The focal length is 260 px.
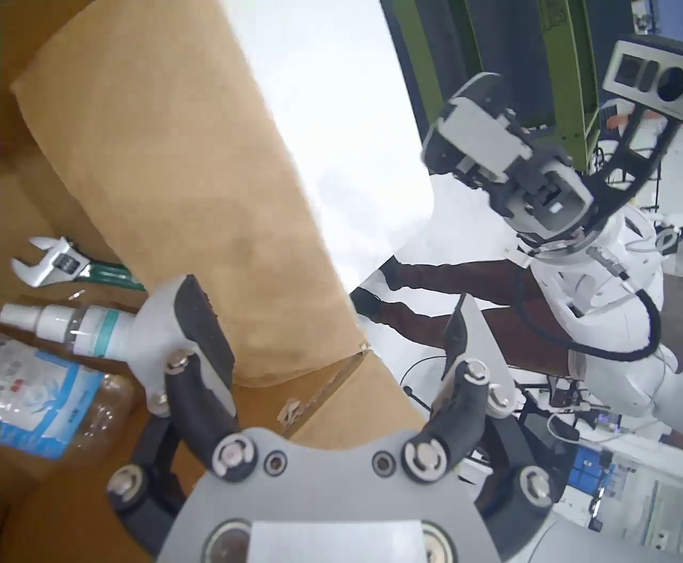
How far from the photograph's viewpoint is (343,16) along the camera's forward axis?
328 millimetres

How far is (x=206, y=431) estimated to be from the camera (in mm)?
65

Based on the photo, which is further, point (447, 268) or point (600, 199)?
point (447, 268)

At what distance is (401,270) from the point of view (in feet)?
4.061

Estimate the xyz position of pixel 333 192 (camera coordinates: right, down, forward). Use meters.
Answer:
(0.002, -0.129, 0.353)

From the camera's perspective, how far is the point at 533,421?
149.7 cm

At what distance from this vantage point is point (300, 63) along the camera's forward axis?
0.992 ft

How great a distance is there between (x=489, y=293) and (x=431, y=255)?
62.6cm

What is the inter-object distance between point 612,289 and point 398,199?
0.293 m

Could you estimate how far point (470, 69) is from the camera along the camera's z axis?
855mm

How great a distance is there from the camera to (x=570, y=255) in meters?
0.201

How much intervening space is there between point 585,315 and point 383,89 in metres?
0.409

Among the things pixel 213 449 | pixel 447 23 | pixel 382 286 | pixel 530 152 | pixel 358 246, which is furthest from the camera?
pixel 382 286

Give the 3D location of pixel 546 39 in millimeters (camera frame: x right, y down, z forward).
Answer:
(460, -529, 478)

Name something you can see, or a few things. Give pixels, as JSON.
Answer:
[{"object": "blue label", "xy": [48, 372]}, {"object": "green handle", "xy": [114, 275]}]

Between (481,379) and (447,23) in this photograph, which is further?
(447,23)

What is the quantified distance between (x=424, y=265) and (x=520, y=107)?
2.213 feet

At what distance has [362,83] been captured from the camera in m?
0.358
